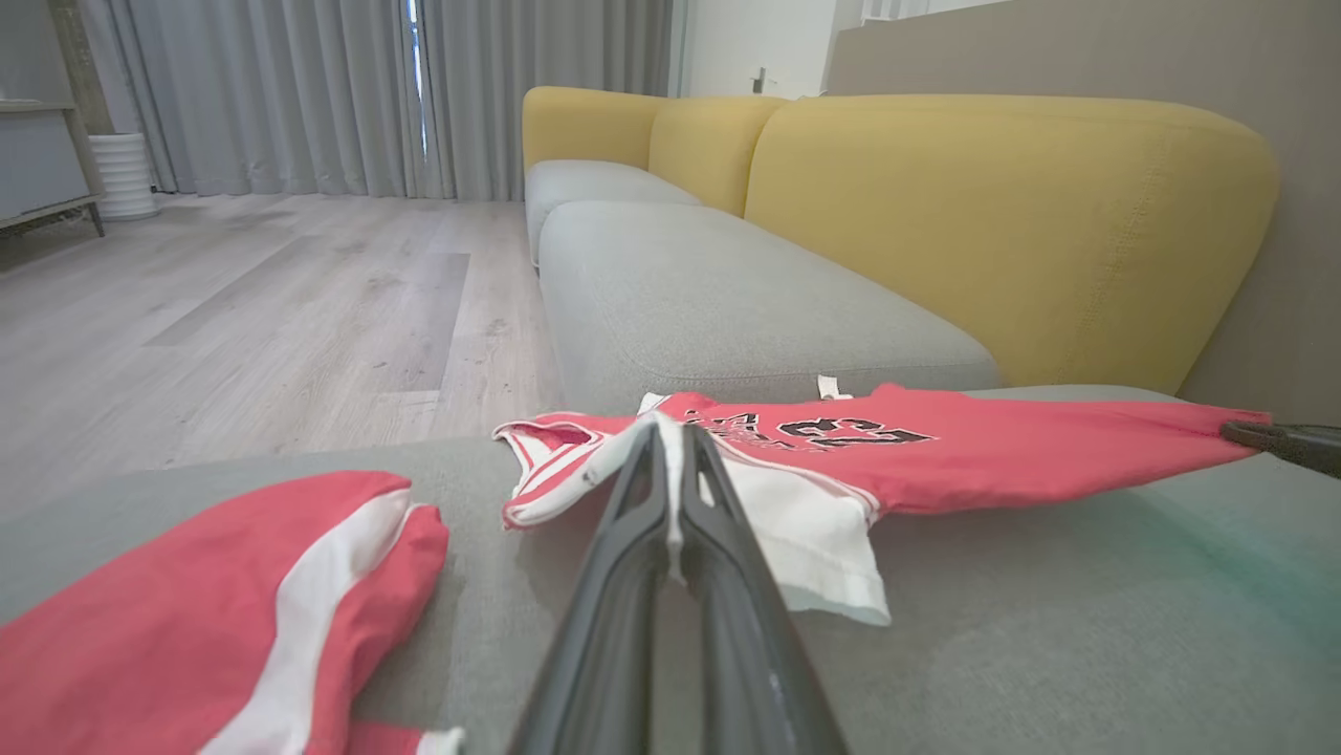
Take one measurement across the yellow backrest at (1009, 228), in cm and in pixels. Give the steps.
Physical size ≈ 44.0 cm
Opposite edges: (1002, 374), (1016, 96)
Size in the image = √((1016 - 1002)² + (374 - 96)²) = 278 px
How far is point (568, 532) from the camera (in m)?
0.276
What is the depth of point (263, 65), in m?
2.596
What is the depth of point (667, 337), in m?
0.620
